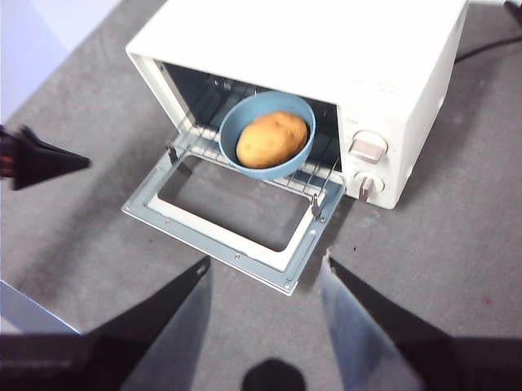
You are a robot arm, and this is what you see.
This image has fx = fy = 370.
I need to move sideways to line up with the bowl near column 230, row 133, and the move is 4.7 cm left.
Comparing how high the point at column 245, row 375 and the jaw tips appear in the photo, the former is lower.
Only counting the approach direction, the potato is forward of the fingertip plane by 31.1 cm.
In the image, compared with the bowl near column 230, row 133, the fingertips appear lower.
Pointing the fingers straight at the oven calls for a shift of 6.4 cm right and 8.3 cm up.
